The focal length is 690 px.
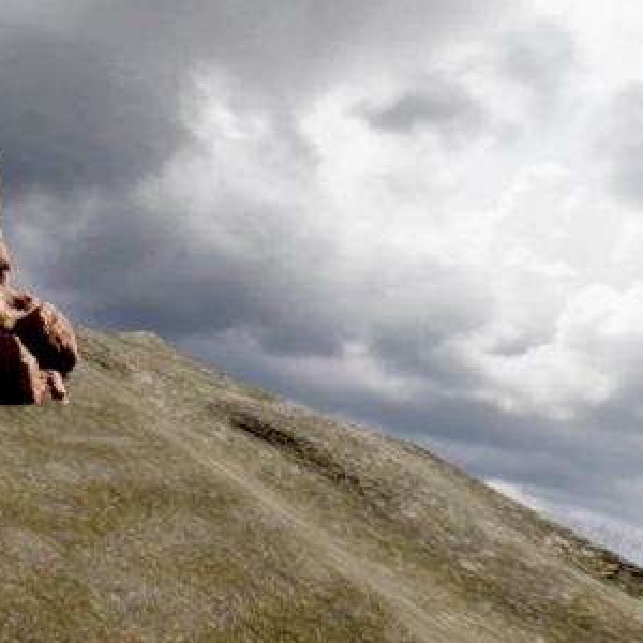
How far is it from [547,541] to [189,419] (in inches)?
1073

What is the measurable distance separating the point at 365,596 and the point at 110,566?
434 cm

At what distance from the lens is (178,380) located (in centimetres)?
4327

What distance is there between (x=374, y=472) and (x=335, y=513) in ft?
22.0

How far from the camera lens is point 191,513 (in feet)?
39.3

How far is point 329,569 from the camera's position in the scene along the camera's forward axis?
1224cm

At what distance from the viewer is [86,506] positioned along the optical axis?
10550mm

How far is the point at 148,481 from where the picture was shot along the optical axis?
12300mm

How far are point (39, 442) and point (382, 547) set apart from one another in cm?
1910

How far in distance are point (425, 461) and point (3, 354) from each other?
45.5m

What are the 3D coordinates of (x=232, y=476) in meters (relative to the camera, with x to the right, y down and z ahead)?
(-1.98, 3.20, 15.44)

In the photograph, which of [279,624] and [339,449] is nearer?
[279,624]

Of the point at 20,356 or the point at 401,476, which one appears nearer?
the point at 20,356

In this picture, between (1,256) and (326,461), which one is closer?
(1,256)

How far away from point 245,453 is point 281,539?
2104cm

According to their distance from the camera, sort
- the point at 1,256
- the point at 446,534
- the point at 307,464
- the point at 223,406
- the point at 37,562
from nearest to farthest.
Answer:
the point at 37,562
the point at 1,256
the point at 446,534
the point at 307,464
the point at 223,406

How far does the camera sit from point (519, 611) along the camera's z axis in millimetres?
26367

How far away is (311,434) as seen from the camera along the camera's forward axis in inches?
1511

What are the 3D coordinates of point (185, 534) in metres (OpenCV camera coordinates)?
(-2.17, 3.21, 11.29)

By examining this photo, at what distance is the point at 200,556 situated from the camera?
35.8 ft

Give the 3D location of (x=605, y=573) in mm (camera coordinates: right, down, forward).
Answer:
(17682, 15287, 48919)

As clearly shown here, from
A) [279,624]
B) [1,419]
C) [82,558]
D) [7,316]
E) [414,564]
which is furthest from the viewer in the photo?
[414,564]

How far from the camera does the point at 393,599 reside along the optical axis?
14.1m
